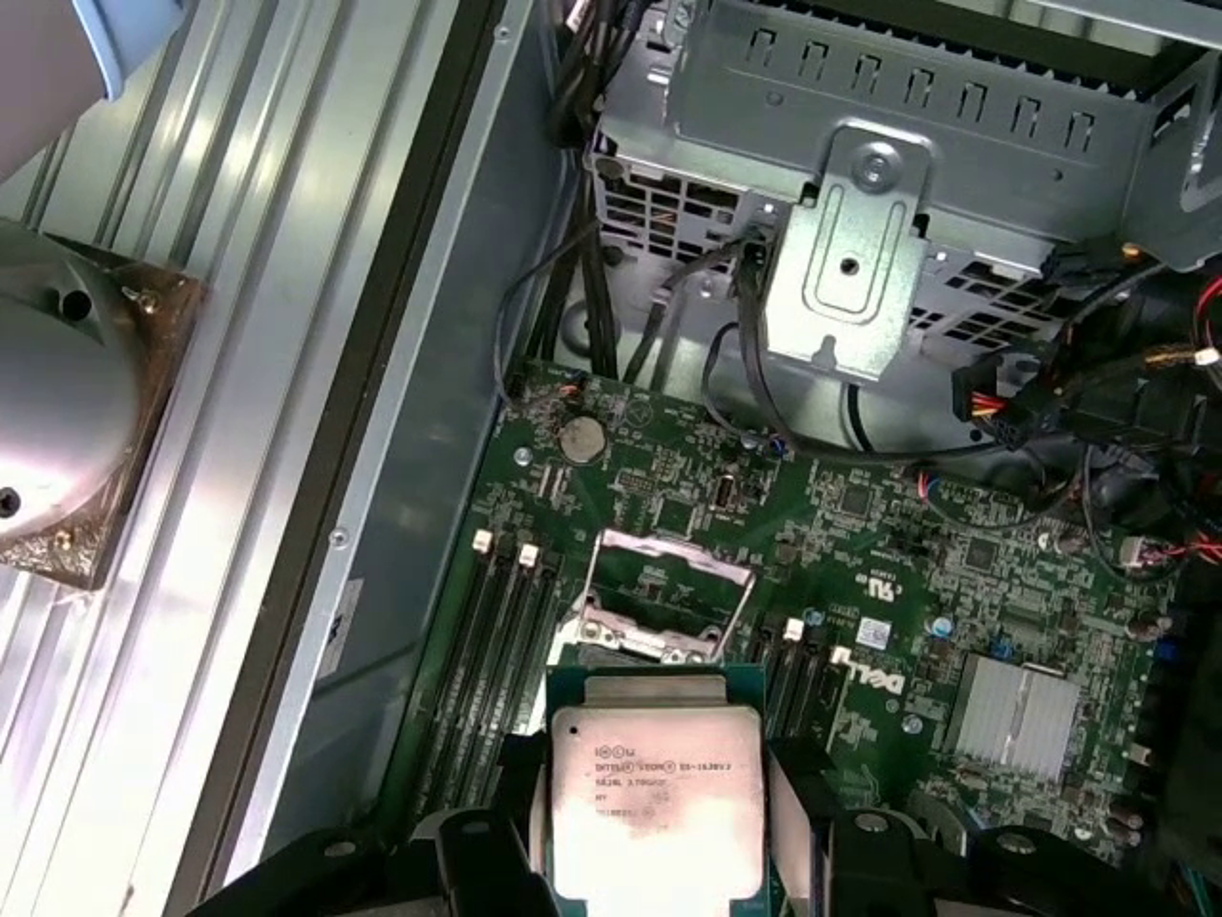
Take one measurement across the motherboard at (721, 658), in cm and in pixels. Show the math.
True size ≈ 30.4 cm
Opposite edges: (444, 585), (1129, 767)
Apparent size = sqrt((1129 - 444)^2 + (767 - 585)^2) = 709 px
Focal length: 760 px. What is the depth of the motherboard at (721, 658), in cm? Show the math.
Depth = focal length * true size / apparent size = 760 * 30.4 / 709 = 32.6 cm
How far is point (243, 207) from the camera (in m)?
0.38
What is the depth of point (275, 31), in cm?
38.4
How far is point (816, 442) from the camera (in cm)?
33.1
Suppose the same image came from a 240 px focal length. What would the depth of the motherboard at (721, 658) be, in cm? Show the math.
Depth = focal length * true size / apparent size = 240 * 30.4 / 709 = 10.3 cm
